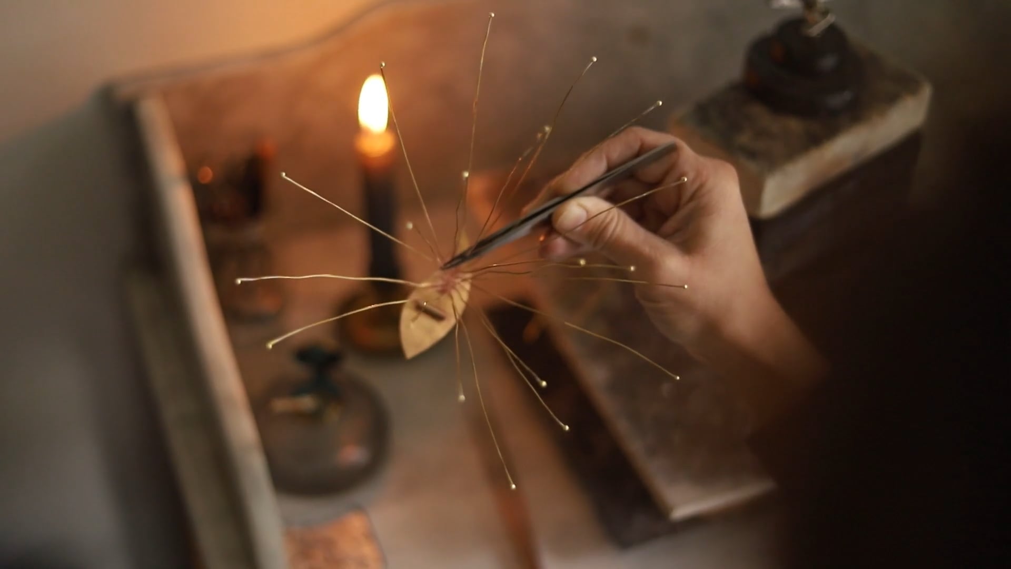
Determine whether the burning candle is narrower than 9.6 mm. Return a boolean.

false

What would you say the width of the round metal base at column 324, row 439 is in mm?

about 93 mm

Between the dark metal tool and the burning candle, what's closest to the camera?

the dark metal tool

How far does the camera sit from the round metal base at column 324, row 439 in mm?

about 972 mm

